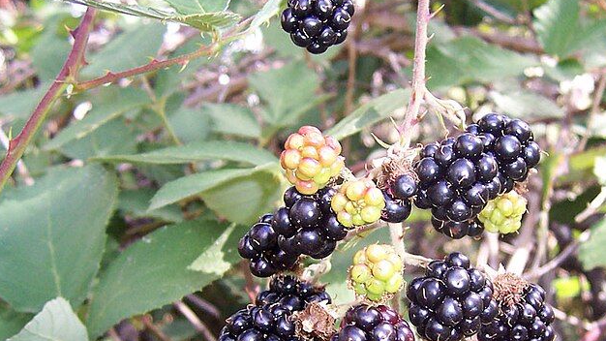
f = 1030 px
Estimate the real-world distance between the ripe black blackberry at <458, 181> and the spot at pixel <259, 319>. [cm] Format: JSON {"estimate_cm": 5.2}
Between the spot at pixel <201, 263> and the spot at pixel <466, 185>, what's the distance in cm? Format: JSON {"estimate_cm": 10.5}
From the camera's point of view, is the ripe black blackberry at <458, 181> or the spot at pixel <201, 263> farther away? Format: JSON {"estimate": "spot at pixel <201, 263>"}
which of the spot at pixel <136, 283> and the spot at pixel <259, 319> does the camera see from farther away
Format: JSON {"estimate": "spot at pixel <136, 283>"}
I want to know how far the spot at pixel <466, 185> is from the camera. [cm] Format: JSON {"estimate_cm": 21.1}
